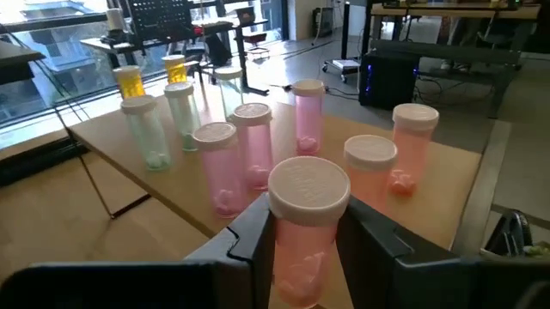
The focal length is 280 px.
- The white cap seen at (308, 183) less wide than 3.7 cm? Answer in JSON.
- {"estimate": true}
